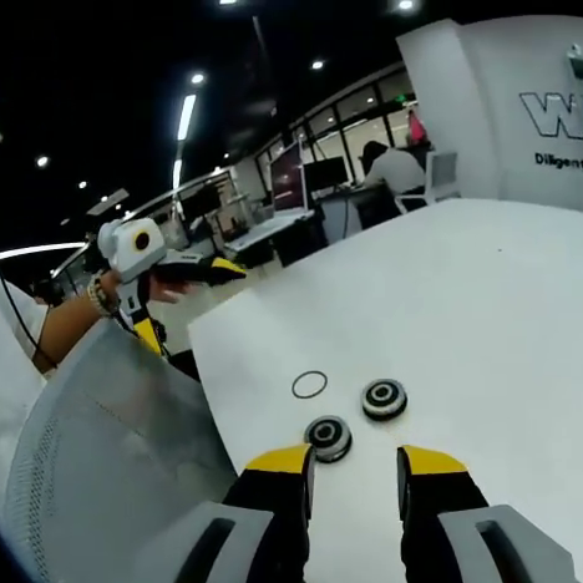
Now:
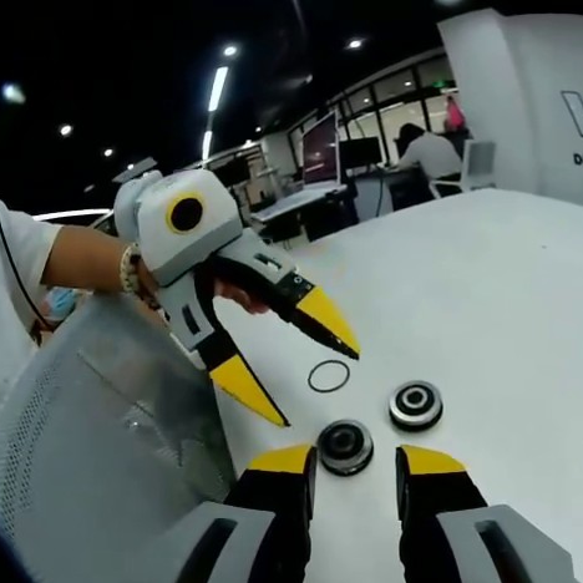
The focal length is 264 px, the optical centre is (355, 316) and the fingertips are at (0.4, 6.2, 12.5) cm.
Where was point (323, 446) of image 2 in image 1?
[308, 438]
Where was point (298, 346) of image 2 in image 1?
[280, 362]
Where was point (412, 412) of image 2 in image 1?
[381, 404]
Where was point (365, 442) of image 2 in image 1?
[343, 432]
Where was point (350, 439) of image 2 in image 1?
[331, 430]
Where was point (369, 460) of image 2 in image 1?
[348, 448]
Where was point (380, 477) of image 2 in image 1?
[362, 464]
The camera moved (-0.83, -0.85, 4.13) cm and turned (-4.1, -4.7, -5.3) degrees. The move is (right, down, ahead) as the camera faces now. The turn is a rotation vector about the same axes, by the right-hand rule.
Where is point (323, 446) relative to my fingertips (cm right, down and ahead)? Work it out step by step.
In image 1: (308, 438)
Lens distortion: large, but it mostly cancels out here
With the camera's turn undone = (308, 438) rotated by (4.1, 4.7, 5.3) degrees = (321, 411)
Parallax in y = 411 - 446 = -35 px
Pixels from centre = 411 - 316 = 95 px
Depth = (focal length * move down - pixels from centre * move ahead) / parallax = (264 * (-0.85) - 95 * 4.13) / (-35) = (-224.4 - 392.35) / (-35) = -616.75 / (-35) = 17.6 cm
Right of the camera ≈ -2.4 cm
Down from the camera ≈ 9.5 cm
Offset = (right, down, depth) - fingertips = (-2.4, 9.5, 17.6) - (0.4, 6.2, 12.5) = (-2.8, 3.3, 5.1) cm
Between the fingers? no
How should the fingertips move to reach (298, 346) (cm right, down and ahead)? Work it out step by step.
In image 1: (280, 362)
Lens distortion: small
With the camera's turn undone = (280, 362) rotated by (4.1, 4.7, 5.3) degrees = (301, 336)
Parallax in y = 336 - 346 = -10 px
Pixels from centre = 336 - 316 = 20 px
Depth = (focal length * move down - pixels from centre * move ahead) / parallax = (264 * (-0.85) - 20 * 4.13) / (-10) = (-224.4 - 82.6) / (-10) = -307 / (-10) = 30.7 cm
Right of the camera ≈ -6.8 cm
Down from the camera ≈ 3.6 cm
Offset = (right, down, depth) - fingertips = (-6.8, 3.6, 30.7) - (0.4, 6.2, 12.5) = (-7.2, -2.6, 18.2) cm
Between the fingers? no
